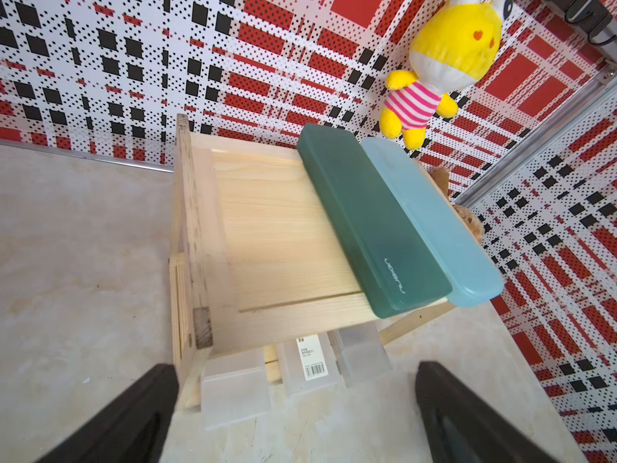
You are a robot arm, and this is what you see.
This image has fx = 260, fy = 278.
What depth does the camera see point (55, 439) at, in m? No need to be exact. Point (55, 439) appears at a camera distance of 0.23 m.
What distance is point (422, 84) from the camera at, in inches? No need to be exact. Point (422, 84) appears at a camera distance of 16 in.
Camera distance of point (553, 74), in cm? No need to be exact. Seen from the camera, point (553, 74) lies at a depth of 55 cm.
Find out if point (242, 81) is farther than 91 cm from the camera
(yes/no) No.
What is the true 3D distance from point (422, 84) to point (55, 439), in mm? The vector from point (422, 84) to point (55, 439) has a length of 600 mm.
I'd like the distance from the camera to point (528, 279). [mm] From where the picture was taken, point (528, 279) is about 686 mm away.
